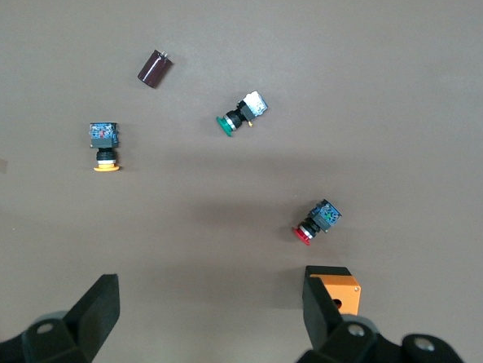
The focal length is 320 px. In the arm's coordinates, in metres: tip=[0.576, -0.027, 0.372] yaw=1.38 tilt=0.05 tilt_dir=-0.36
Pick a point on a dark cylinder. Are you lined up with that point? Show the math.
Dark cylinder: pixel (157, 64)
Going straight down, the gripper lands at: (228, 168)
Gap right in the image ≈ -0.105 m
Gap up in the image ≈ 0.165 m
Image right, in the arm's axes = (cos(yaw), sin(yaw)) = (cos(1.38), sin(1.38)) = (0.190, 0.982)
Image up, in the arm's axes = (-sin(yaw), cos(yaw)) = (-0.982, 0.190)
Move = gap right · image right + gap up · image up = -0.105 · (0.190, 0.982) + 0.165 · (-0.982, 0.190) = (-0.182, -0.072) m
Goal = tip + move = (0.576, -0.027) + (-0.182, -0.072) = (0.394, -0.099) m
Length of the move = √((-0.182)² + (-0.072)²) = 0.196 m
Lined up (within 0.02 m)? 0.196 ≥ 0.02, so no
